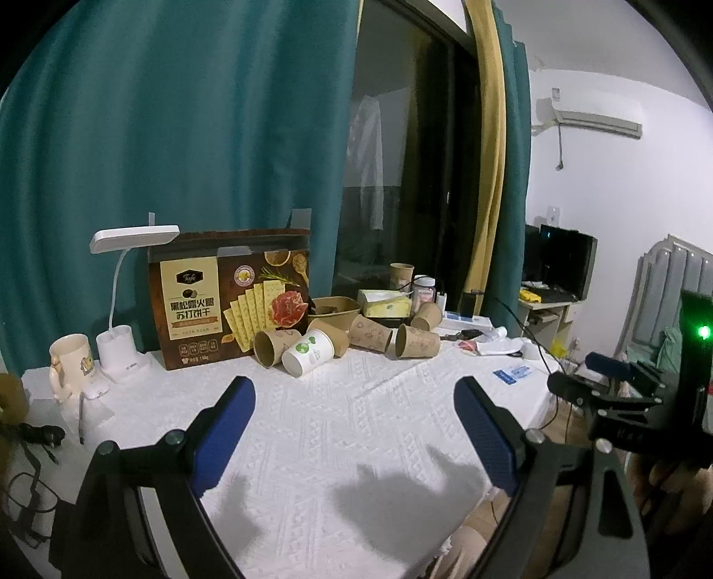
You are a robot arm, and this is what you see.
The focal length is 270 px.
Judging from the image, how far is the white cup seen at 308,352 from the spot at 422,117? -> The distance separating the white cup seen at 308,352 and the spot at 422,117 is roughly 1391 mm.
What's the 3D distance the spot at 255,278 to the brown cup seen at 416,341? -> The vector from the spot at 255,278 to the brown cup seen at 416,341 has a length of 352 mm.
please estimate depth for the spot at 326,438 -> The spot at 326,438 lies at roughly 356 mm from the camera.
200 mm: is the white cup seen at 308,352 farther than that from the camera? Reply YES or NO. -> YES
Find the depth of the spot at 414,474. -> The depth of the spot at 414,474 is 298 mm.
